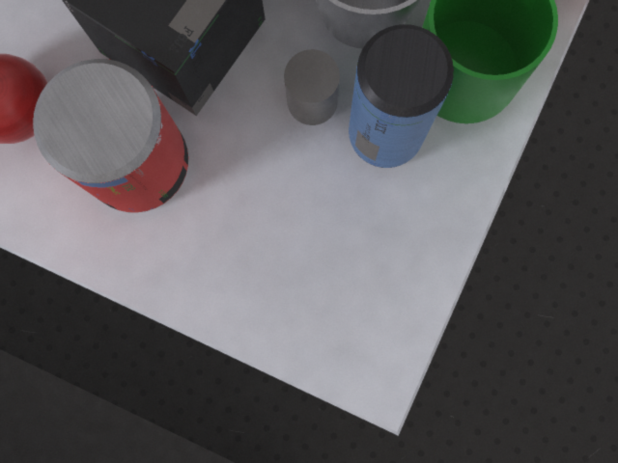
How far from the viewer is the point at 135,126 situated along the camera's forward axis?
46.7 cm

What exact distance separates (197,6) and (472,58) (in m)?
0.203

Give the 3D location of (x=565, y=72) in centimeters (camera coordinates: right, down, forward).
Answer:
(41.7, -25.8, 133.0)

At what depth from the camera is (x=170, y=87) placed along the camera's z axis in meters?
0.541

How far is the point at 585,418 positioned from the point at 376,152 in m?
0.877

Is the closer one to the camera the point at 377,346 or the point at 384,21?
the point at 384,21

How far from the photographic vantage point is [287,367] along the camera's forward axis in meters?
0.555

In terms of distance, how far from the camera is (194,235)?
22.40 inches

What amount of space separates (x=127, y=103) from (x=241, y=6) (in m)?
0.111

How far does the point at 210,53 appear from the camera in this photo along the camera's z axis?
527 millimetres

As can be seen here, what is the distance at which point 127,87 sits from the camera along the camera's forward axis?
0.470 meters

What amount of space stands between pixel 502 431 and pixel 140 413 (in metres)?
0.555

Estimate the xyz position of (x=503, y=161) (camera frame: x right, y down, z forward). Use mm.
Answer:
(136, -49, 574)

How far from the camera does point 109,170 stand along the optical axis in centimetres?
46.4

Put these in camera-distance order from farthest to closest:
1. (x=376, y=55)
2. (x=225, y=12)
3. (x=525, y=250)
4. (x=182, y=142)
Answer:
(x=525, y=250) > (x=182, y=142) > (x=225, y=12) > (x=376, y=55)

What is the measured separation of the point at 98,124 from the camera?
1.534 ft

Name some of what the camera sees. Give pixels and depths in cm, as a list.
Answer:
- cylinder [312,86]: 52.8 cm
